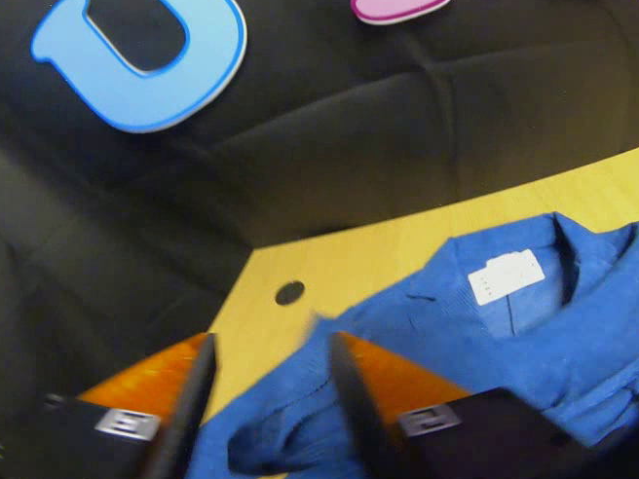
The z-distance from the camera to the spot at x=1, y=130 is 33 centimetres.
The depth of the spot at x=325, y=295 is 44 centimetres.
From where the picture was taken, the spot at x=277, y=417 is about 30 centimetres away.
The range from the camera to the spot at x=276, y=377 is 35 centimetres.
